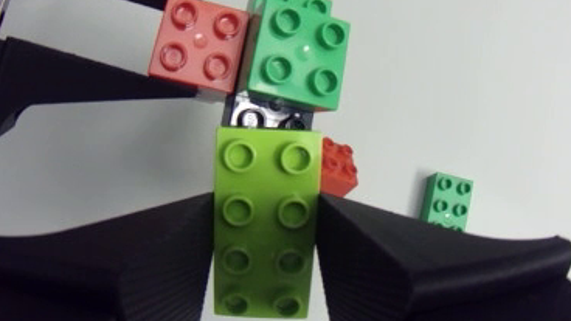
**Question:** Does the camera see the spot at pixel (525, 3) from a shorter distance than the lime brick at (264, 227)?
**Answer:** nope

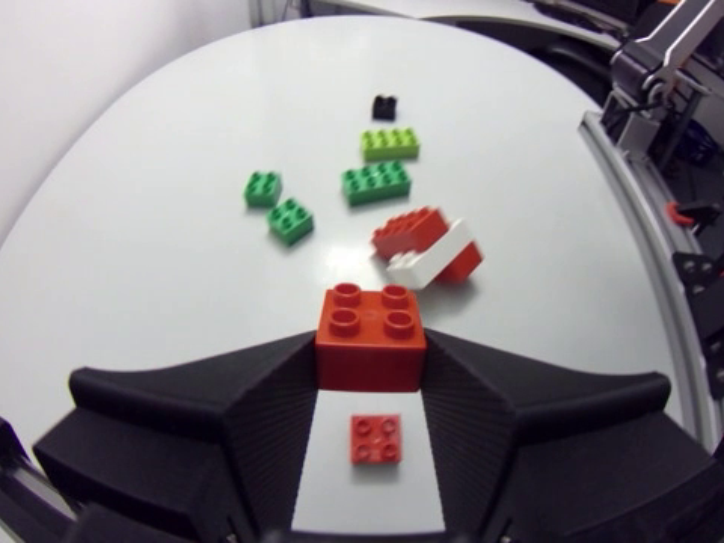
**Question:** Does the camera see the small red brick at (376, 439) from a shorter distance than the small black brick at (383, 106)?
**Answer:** yep

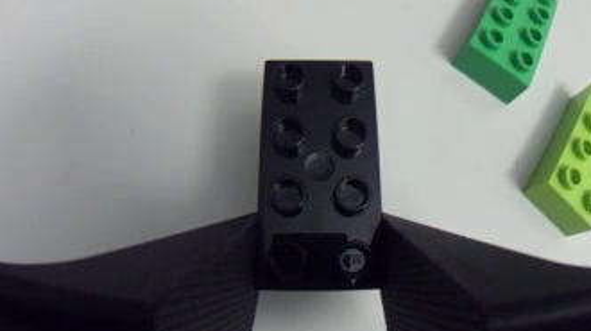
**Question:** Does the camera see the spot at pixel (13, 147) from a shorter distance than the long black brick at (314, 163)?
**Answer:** nope

